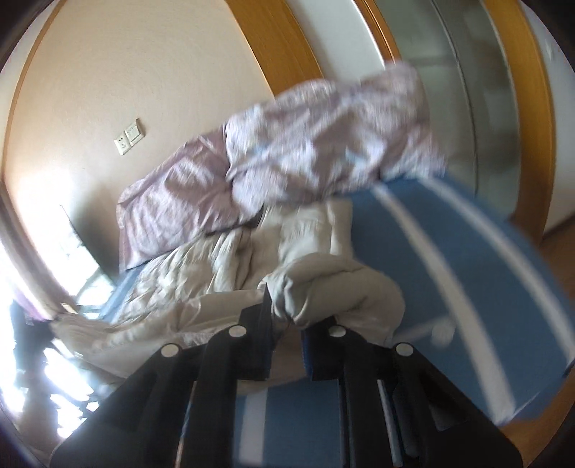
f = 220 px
(1) Which one is closer up, point 405,280 or point 337,59?
Solution: That would be point 405,280.
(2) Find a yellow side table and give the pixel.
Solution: I can't see the yellow side table here.
